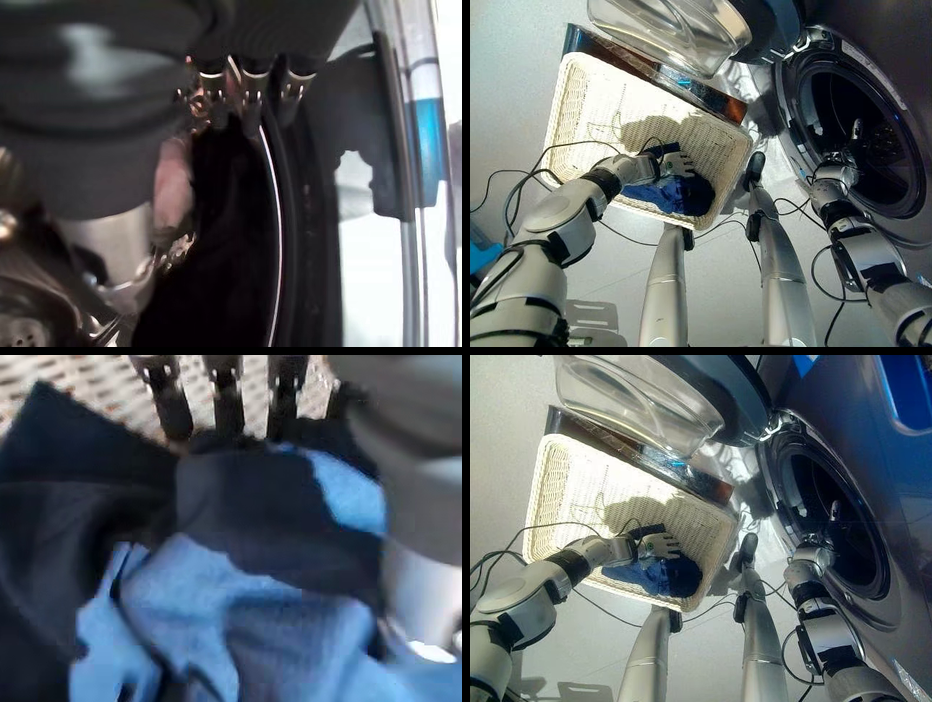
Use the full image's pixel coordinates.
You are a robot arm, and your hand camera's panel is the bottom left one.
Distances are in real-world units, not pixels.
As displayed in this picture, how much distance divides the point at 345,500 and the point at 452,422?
0.062 m

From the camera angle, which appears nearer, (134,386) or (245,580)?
(245,580)

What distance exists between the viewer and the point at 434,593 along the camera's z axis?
0.078 meters

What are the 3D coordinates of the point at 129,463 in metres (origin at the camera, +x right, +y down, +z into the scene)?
(-0.041, -0.026, 0.150)

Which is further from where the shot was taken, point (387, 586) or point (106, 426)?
point (106, 426)

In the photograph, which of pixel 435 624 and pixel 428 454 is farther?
pixel 435 624

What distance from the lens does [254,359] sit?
0.824 ft

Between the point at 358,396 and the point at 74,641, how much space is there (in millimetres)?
128

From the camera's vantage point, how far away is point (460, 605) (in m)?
0.078

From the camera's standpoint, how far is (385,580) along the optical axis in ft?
0.292

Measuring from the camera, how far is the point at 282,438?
0.503 feet

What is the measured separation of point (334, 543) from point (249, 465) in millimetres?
39

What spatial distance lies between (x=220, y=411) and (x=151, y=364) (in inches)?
1.45

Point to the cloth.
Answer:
[238,665]

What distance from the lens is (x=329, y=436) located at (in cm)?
14.5

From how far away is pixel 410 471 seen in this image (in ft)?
0.199

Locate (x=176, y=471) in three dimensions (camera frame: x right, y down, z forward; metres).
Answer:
(-0.020, -0.021, 0.138)

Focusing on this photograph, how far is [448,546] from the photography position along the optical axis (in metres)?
0.068
